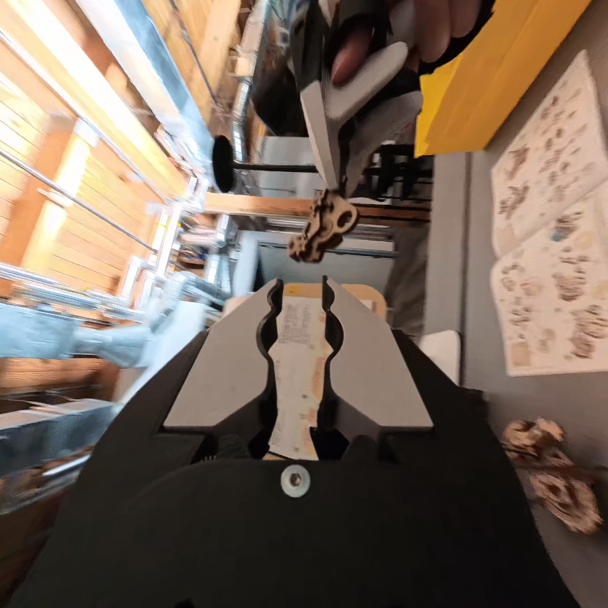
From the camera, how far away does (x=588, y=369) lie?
20.3cm

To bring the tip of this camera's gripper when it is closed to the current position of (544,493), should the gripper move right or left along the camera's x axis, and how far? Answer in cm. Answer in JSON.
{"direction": "right", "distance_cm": 19.2}

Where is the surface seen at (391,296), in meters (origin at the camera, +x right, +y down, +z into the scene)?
(1.443, -0.123, 4.204)

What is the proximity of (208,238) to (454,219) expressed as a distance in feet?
11.009

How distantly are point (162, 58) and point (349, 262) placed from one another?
335.6 centimetres

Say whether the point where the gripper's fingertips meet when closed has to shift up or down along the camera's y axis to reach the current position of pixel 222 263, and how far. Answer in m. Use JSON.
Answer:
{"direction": "up", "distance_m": 0.570}

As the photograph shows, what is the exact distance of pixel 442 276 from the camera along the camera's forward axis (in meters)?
0.514

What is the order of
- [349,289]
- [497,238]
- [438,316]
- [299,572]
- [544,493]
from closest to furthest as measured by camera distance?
1. [299,572]
2. [544,493]
3. [497,238]
4. [349,289]
5. [438,316]

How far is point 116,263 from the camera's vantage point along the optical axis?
2.936 meters

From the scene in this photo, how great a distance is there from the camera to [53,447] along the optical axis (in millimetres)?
1791

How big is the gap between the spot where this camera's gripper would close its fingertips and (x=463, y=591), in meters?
0.130

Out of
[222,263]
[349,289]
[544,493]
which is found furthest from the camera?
[222,263]

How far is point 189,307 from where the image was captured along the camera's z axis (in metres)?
2.907

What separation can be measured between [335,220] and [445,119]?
365 millimetres

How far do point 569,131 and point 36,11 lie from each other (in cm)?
271.4

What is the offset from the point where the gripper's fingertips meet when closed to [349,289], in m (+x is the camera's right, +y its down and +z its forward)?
(0.083, -0.012, 0.305)

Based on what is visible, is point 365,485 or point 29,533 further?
point 29,533

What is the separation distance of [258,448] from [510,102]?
62.3cm

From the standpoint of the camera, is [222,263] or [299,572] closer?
[299,572]

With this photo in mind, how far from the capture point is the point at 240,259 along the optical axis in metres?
4.378

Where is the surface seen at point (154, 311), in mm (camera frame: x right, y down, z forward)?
(-1576, 82, 2692)

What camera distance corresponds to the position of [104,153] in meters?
2.539

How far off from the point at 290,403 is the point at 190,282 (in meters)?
2.865

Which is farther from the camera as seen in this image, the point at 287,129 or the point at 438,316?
the point at 438,316

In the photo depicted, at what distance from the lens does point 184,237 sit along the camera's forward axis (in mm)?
3438

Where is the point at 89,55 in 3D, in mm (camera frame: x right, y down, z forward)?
(-1844, -2141, 2196)

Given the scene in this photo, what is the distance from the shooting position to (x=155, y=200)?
3.280m
